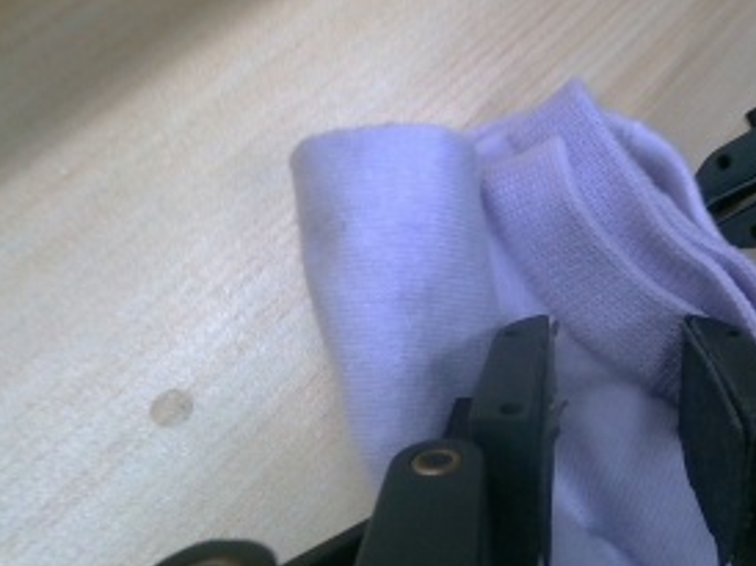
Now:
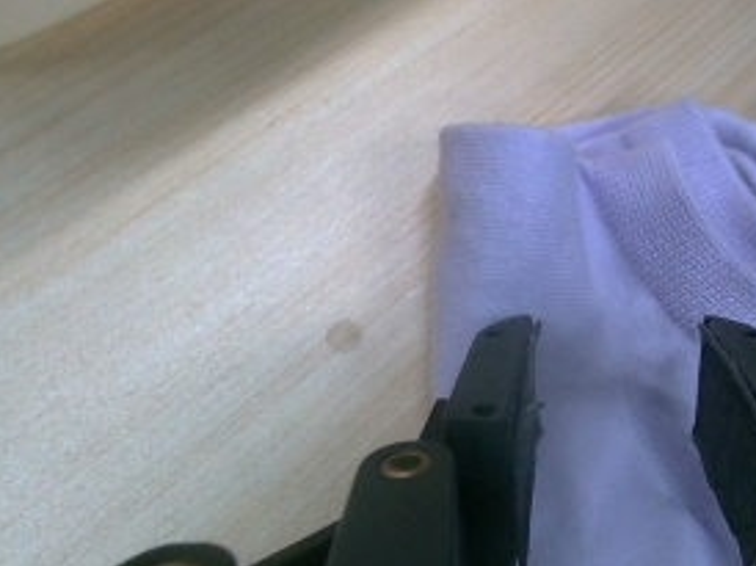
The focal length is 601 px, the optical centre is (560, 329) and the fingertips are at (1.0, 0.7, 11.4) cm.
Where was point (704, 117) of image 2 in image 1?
[593, 106]
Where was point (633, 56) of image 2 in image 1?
[506, 53]
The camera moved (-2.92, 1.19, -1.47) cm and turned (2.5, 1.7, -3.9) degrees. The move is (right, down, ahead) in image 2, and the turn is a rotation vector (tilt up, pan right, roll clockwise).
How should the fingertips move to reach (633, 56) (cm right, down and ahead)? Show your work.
Match in image 1: (506, 53)
Lens distortion: small
With the camera's turn undone = (506, 53) rotated by (-2.5, -1.7, 3.9) degrees = (507, 80)
Shift in x = 507 - 633 = -126 px
Pixels from centre = 507 - 560 = -53 px
Depth = (focal length · move right - pixels from centre · move ahead) / shift = (601 · (-2.92) - (-53) · (-1.47)) / (-126) = (-1754.92 - 77.91) / (-126) = -1832.83 / (-126) = 14.5 cm
Right of the camera = (x - centre x) · depth / focal length = (633 - 560) · 14.5 / 601 = 1.8 cm
Down from the camera = (y - centre y) · depth / focal length = (56 - 329) · 14.5 / 601 = -6.6 cm
Offset = (right, down, depth) - fingertips = (1.8, -6.6, 14.5) - (1.0, 0.7, 11.4) = (0.8, -7.3, 3.1) cm
Between the fingers? no
